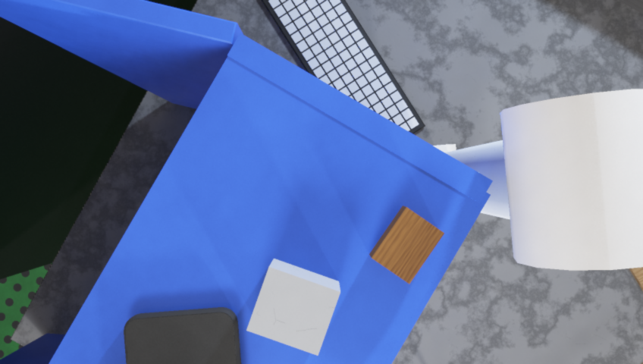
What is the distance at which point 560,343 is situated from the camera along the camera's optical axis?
0.985m

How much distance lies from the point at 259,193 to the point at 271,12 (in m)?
0.708

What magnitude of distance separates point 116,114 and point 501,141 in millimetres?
1107

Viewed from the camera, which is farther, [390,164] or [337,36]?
[337,36]

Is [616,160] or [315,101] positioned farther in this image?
[315,101]

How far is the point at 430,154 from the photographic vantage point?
0.337 m

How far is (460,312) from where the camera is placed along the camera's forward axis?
98.5 centimetres

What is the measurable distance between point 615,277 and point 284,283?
895mm

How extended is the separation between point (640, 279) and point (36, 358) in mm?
1066

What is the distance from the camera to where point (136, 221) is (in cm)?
33.8

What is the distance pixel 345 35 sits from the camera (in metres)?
0.964

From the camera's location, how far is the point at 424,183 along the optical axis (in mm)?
337

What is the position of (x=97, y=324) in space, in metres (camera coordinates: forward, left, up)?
(0.338, 0.144, -0.091)

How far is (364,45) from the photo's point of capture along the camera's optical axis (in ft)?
3.163

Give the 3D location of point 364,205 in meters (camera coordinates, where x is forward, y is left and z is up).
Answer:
(0.338, -0.028, -0.015)

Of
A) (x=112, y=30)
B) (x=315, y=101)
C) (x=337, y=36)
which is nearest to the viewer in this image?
(x=315, y=101)

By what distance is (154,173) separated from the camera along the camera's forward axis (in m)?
0.983
